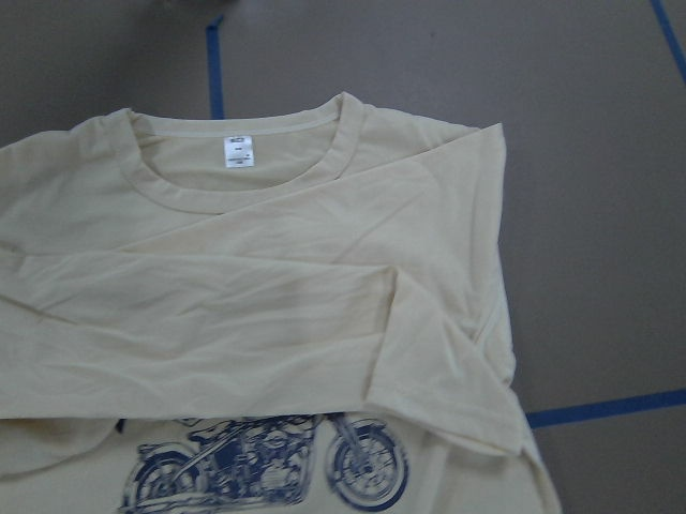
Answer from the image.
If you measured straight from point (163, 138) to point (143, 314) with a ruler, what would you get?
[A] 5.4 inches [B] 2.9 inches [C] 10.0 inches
A
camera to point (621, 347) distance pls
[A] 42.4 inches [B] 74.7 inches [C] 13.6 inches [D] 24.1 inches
C
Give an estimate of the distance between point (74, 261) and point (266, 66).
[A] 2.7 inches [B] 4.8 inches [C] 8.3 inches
C
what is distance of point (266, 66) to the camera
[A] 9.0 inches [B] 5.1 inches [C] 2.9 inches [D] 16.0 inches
D
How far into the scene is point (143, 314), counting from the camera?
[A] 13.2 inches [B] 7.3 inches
A
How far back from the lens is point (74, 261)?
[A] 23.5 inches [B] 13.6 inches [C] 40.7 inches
B
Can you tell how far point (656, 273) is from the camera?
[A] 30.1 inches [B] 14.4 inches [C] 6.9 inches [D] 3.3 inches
B
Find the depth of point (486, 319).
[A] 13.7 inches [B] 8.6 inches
A
